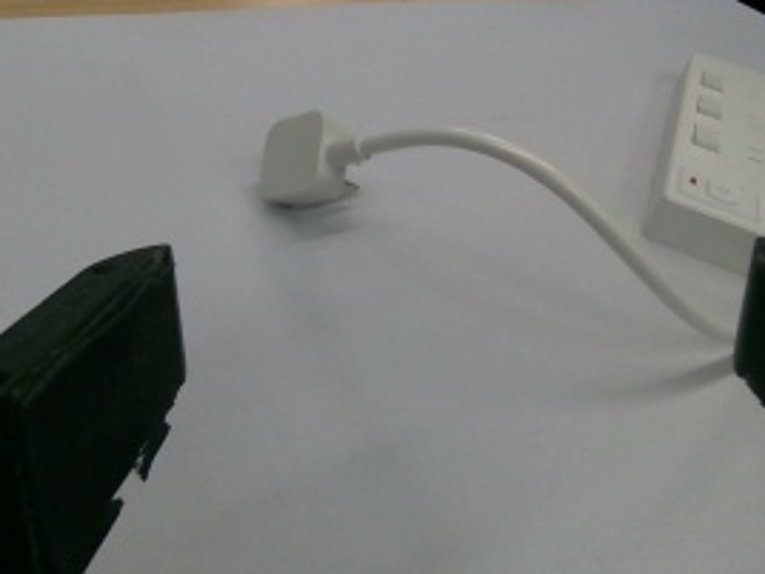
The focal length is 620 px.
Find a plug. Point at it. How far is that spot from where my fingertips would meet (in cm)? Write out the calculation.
Where the fingertips would meet: at (446, 272), depth ≈ 11.4 cm
Plug: at (312, 152), depth ≈ 24.8 cm
Forward = object depth - fingertip depth = 24.8 - 11.4 = 13.4 cm
Right of the fingertips ≈ -4.2 cm
Down from the fingertips ≈ -3.9 cm
Straight-line distance = sqrt(forward^2 + right^2 + down^2) = sqrt(13.4^2 + (-4.2)^2 + (-3.9)^2) = 14.6 cm
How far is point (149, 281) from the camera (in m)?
0.081
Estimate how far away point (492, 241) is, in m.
0.278
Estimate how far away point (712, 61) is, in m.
0.430
